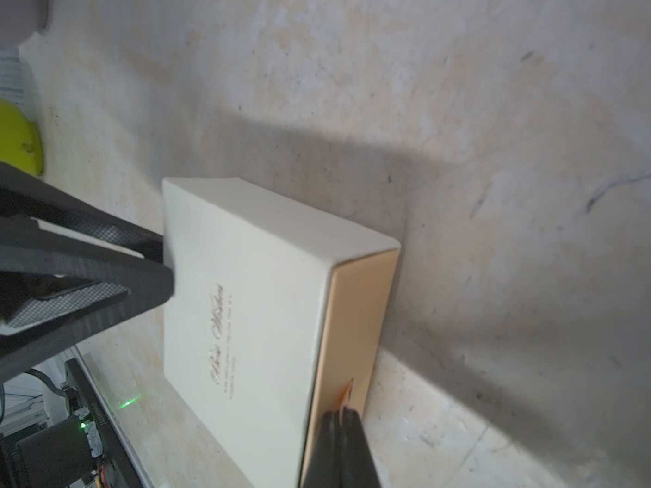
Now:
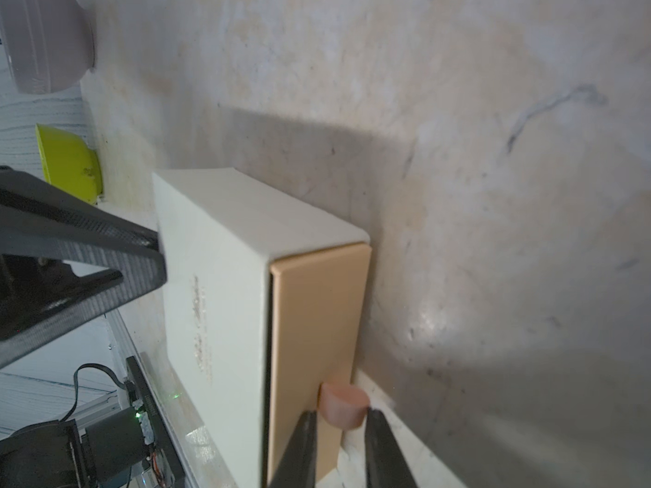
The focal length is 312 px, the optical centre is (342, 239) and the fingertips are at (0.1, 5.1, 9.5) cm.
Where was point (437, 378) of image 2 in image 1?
[486, 401]
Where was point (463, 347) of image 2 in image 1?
[518, 376]
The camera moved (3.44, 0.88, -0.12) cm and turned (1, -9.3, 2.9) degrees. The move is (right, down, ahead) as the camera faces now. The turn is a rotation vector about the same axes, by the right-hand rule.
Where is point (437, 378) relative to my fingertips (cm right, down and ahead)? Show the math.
Same point in image 1: (486, 401)
Lens distortion: small
Corrected for the turn = (486, 401) rotated by (-1, 9.3, -2.9) degrees = (564, 415)
Shift in x = 564 - 437 = 127 px
Pixels from centre = 564 - 342 = 222 px
Depth = (focal length * move right - pixels from centre * move ahead) / shift = (312 * 3.44 - 222 * (-0.12)) / 127 = (1073.28 - (-26.64)) / 127 = 1099.92 / 127 = 8.7 cm
Right of the camera: about 2.6 cm
Down from the camera: about 3.6 cm
From the fingertips = (right, down, depth) - fingertips = (2.6, 3.6, 8.7) - (0.1, 5.1, 9.5) = (2.5, -1.5, -0.8) cm
If I closed now, would that point be between the fingertips? maybe
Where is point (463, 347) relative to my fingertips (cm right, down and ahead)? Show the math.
Same point in image 1: (518, 376)
Lens distortion: small
Corrected for the turn = (518, 376) rotated by (-1, 9.3, -2.9) degrees = (602, 388)
Shift in x = 602 - 463 = 139 px
Pixels from centre = 602 - 342 = 260 px
Depth = (focal length * move right - pixels from centre * move ahead) / shift = (312 * 3.44 - 260 * (-0.12)) / 139 = (1073.28 - (-31.2)) / 139 = 1104.48 / 139 = 7.9 cm
Right of the camera: about 3.1 cm
Down from the camera: about 2.5 cm
From the fingertips = (right, down, depth) - fingertips = (3.1, 2.5, 7.9) - (0.1, 5.1, 9.5) = (3.0, -2.6, -1.6) cm
If I closed now, would that point be between the fingertips? no
